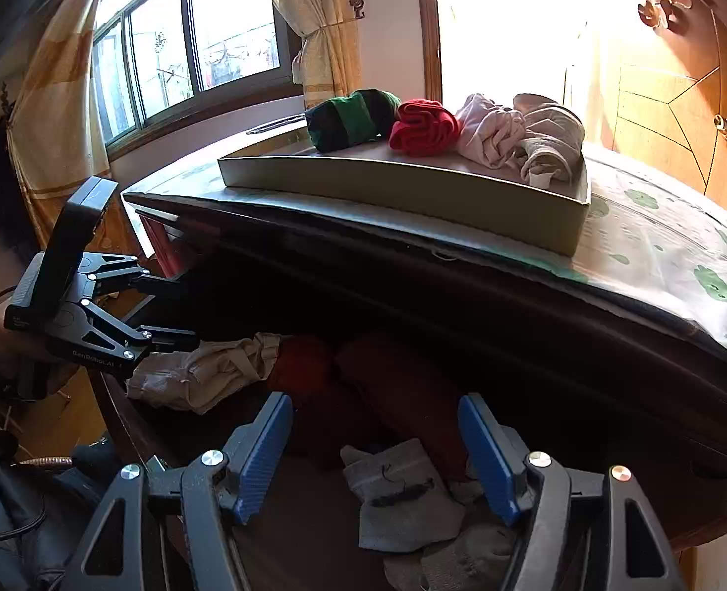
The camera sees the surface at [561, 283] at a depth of 11 centimeters.
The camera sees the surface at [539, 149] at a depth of 18 centimeters.
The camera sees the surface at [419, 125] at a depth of 24 centimeters.
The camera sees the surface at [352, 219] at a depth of 16 centimeters.
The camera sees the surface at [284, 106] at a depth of 111 centimeters.
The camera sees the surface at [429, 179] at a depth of 15 centimeters.
